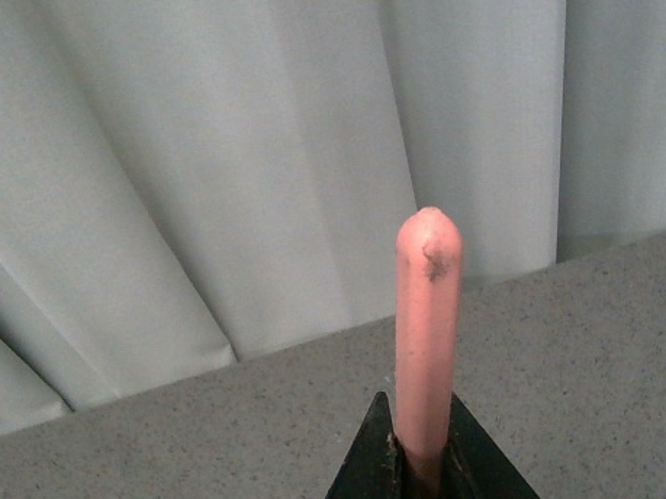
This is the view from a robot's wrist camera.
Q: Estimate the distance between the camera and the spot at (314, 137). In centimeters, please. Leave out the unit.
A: 34.7
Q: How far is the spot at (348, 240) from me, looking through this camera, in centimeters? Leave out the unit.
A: 40.7
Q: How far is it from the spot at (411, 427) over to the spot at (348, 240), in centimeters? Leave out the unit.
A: 32.7
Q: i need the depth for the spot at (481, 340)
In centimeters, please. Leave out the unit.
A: 42.7
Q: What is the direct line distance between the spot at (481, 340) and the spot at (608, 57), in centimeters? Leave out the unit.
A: 22.4
